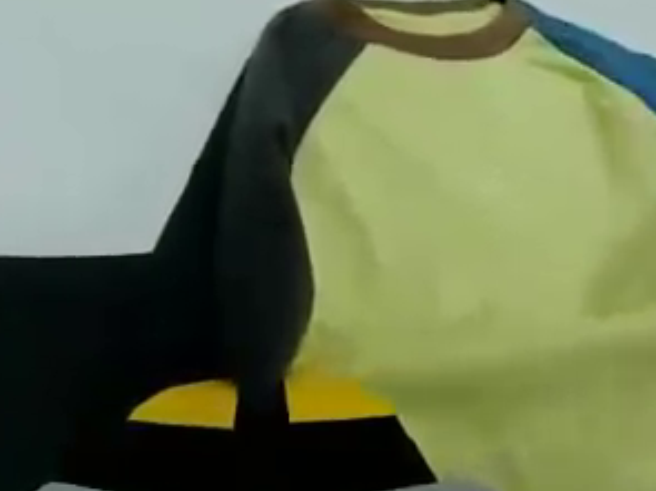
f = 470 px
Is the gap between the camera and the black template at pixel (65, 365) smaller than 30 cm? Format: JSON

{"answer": true}

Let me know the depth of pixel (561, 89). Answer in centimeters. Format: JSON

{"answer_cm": 23.4}

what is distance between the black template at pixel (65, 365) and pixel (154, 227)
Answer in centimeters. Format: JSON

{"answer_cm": 5.7}

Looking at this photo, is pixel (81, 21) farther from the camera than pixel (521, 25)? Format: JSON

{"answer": false}

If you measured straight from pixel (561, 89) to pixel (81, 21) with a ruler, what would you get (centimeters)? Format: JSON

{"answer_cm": 27.0}

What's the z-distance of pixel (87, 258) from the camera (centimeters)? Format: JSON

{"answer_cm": 14.1}

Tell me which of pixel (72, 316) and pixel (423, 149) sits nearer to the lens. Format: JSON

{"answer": "pixel (72, 316)"}

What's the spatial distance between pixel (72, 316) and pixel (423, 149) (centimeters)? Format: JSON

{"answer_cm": 14.7}

